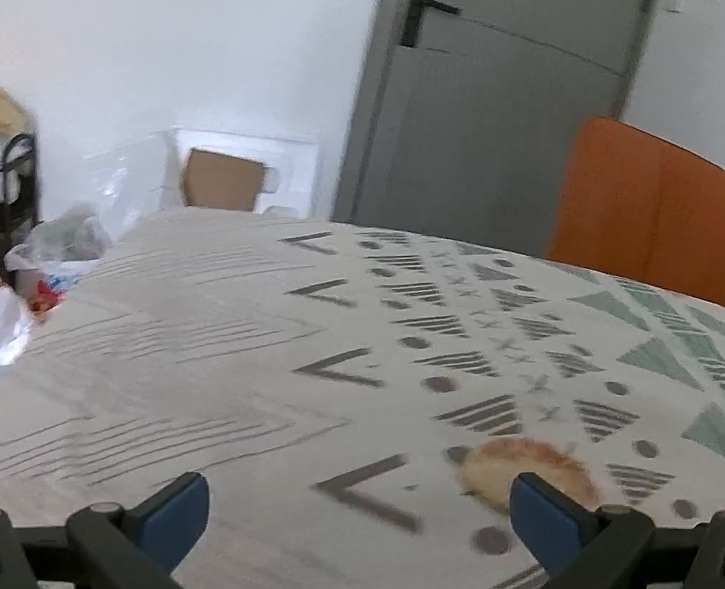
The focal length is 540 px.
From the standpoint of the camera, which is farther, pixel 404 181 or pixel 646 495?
pixel 404 181

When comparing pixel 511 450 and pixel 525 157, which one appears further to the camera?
pixel 525 157

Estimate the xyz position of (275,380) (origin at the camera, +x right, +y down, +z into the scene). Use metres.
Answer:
(-0.044, 0.043, 0.265)

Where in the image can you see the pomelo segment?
[528, 463]

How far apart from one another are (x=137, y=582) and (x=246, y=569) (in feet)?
0.376

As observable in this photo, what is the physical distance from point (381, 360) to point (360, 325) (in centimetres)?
3.7

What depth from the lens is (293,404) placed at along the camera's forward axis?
0.825 ft

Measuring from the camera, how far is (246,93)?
1.523m

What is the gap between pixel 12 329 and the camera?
114.4cm

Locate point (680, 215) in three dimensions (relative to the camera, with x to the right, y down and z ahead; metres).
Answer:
(0.539, -0.149, 0.798)

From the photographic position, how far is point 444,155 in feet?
5.457

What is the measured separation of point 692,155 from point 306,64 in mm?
1106

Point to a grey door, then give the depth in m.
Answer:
(513, 58), 1.535 m

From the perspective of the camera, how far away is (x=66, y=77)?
1406 mm

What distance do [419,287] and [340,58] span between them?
1318 millimetres

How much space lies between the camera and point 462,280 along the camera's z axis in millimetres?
427

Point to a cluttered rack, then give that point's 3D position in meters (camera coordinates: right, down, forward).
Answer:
(16,186), at (-1.069, -0.366, 1.406)

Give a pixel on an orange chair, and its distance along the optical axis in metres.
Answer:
(658, 217), 0.800 metres

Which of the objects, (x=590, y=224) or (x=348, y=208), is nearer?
(x=590, y=224)

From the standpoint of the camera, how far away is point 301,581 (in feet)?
0.550

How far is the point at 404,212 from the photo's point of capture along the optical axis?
1.739 meters
